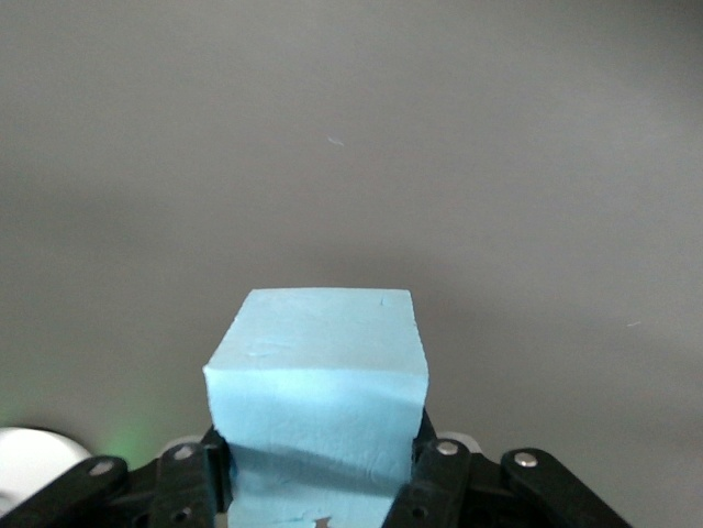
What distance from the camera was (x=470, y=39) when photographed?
41.0 centimetres

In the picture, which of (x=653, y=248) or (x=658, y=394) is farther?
(x=658, y=394)

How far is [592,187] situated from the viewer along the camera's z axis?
46.1cm

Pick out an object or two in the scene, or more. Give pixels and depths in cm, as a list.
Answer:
- block [316, 384]: 11.4 cm

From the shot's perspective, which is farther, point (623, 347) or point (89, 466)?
point (623, 347)

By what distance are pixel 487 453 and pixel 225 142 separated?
519 millimetres

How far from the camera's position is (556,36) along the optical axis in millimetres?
410

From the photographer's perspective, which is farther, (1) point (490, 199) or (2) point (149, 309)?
(2) point (149, 309)

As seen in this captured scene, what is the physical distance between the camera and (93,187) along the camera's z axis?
454mm

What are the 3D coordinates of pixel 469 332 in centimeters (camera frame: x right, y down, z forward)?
(14.0, 7.8, 52.1)

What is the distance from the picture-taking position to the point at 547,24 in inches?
16.01

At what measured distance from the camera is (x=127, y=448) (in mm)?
574

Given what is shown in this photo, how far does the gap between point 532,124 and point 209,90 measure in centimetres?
33.0

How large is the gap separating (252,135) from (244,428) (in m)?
0.374

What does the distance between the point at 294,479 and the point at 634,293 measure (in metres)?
0.518

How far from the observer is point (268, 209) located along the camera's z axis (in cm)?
46.5

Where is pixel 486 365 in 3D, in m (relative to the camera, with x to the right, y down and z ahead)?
(0.166, 0.122, 0.537)

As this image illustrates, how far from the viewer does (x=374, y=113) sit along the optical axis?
0.432m
